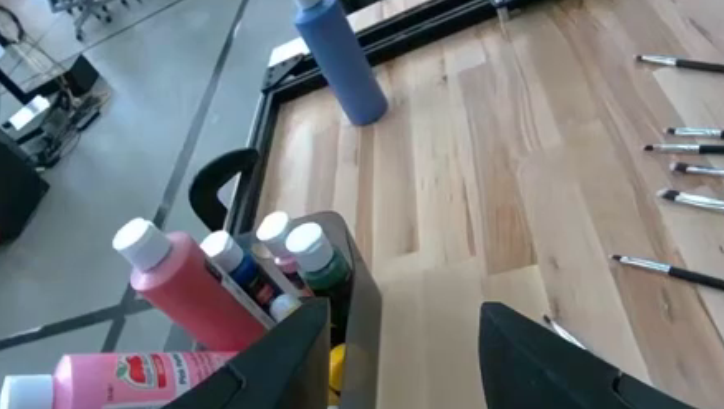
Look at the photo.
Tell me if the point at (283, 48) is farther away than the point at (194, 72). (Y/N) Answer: N
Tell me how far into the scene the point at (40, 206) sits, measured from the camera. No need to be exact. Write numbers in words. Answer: three hundred eighteen centimetres
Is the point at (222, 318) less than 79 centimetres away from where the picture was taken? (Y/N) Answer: Y
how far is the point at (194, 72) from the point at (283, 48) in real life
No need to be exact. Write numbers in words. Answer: two hundred ninety-three centimetres
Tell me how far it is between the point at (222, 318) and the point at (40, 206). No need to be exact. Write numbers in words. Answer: three hundred thirty-six centimetres
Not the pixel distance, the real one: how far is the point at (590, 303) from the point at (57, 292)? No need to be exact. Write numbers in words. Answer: two hundred sixty-one centimetres
